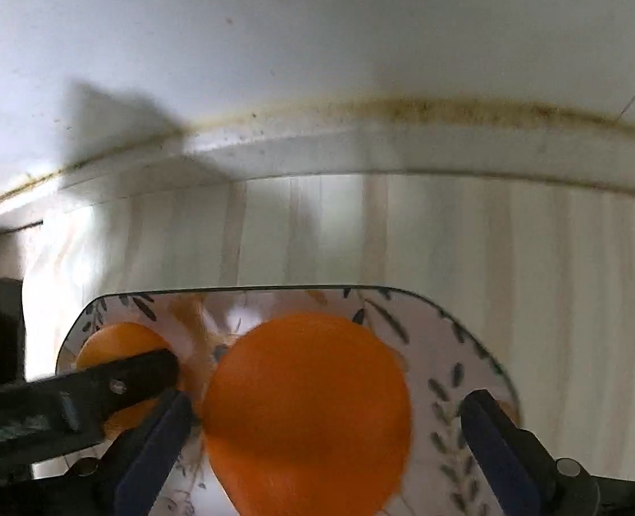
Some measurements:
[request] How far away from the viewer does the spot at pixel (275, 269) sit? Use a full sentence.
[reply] In camera coordinates, the spot at pixel (275, 269) has a depth of 0.187 m.
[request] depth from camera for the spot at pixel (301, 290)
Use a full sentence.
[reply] The range from the camera to the spot at pixel (301, 290) is 0.152 m.
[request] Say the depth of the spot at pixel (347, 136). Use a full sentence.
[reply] The spot at pixel (347, 136) sits 0.153 m from the camera.
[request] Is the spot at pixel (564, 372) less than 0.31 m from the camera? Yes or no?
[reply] Yes
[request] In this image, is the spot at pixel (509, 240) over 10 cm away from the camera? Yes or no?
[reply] Yes
